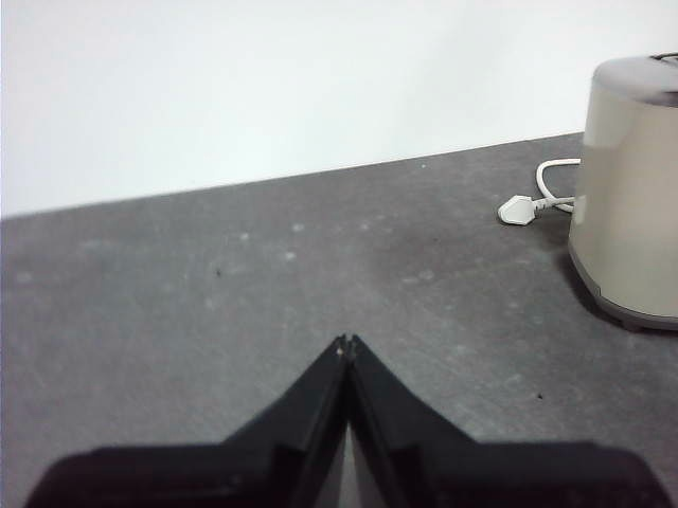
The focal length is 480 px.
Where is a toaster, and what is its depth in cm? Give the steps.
Pixel: (622, 242)
Edges: (623, 58), (623, 323)
Apparent span = 323 - 58 = 265 px
Real span ~ 19.5 cm
Depth = focal length * real span / apparent span = 480 * 19.5 / 265 = 35.3 cm
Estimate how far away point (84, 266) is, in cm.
52.1
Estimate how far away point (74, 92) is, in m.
0.61
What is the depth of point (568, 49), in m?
0.74
